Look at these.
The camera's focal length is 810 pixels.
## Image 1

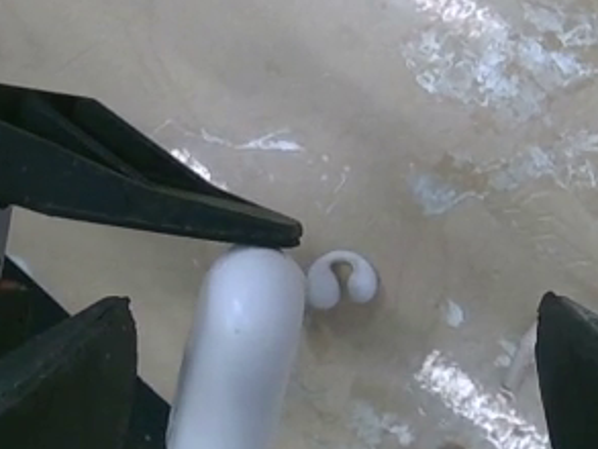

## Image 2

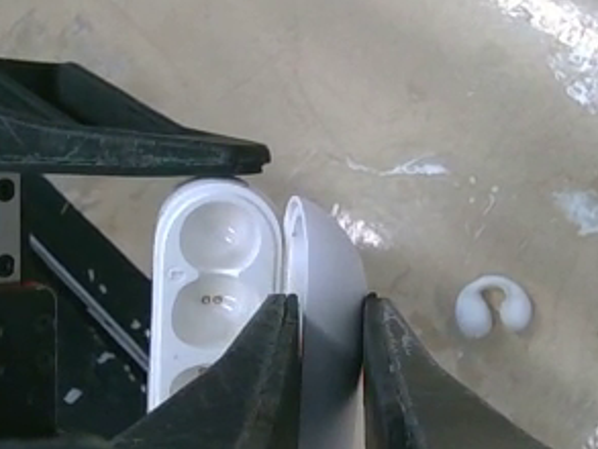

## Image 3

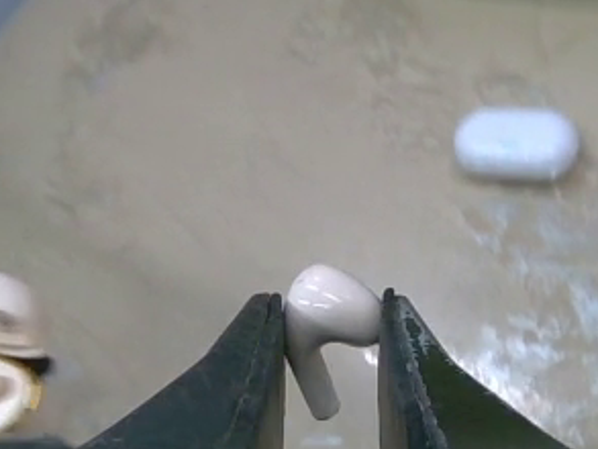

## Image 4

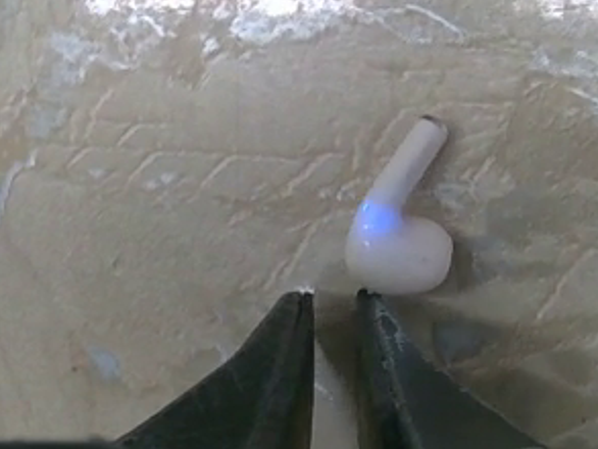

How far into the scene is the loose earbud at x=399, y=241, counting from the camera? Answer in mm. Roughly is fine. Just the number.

145

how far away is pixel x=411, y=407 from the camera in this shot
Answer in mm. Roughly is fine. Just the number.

97

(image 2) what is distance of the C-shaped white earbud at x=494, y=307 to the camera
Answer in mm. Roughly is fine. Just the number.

301

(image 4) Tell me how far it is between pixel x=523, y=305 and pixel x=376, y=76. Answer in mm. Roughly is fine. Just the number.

49

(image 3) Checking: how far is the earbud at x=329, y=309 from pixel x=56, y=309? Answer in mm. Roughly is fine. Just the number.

432

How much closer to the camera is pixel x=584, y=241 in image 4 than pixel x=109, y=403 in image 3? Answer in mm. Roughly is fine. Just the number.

343

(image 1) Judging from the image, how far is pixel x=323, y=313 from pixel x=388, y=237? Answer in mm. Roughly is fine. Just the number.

41

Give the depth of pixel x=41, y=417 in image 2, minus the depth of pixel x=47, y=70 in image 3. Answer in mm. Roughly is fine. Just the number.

-445

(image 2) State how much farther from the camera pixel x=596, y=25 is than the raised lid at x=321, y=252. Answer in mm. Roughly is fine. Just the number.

145

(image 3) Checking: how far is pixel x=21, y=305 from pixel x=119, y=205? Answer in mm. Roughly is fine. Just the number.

364

